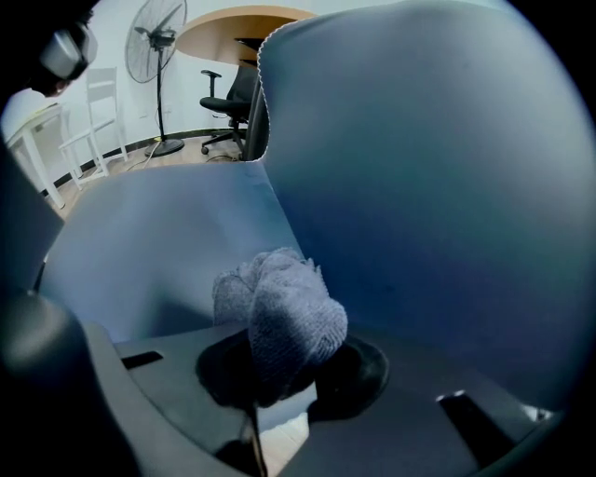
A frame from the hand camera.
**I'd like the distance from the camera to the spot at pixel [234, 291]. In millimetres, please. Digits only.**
102

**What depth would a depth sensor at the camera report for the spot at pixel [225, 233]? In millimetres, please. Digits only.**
147

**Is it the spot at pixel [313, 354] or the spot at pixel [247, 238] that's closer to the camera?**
spot at pixel [313, 354]

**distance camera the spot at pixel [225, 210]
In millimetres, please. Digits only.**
165

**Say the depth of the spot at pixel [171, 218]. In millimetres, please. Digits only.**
137

